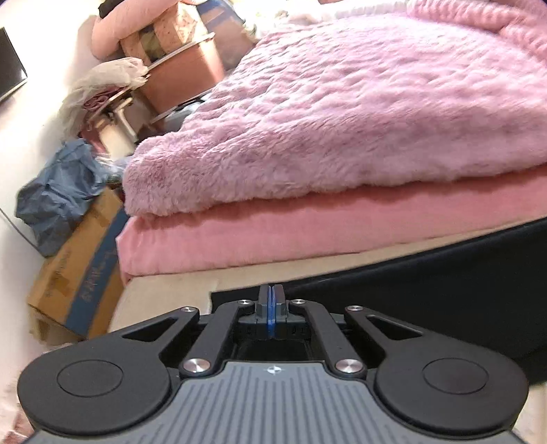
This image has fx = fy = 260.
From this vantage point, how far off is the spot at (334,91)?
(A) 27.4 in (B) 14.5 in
B
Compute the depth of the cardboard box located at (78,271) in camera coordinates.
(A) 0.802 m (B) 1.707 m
A
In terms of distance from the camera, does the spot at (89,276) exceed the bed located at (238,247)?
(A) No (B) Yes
B
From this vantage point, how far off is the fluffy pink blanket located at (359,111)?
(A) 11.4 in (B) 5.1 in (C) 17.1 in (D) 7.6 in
A
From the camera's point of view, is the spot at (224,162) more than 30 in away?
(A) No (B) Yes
A
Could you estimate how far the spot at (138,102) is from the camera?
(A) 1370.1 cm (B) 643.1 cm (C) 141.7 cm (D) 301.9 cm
C
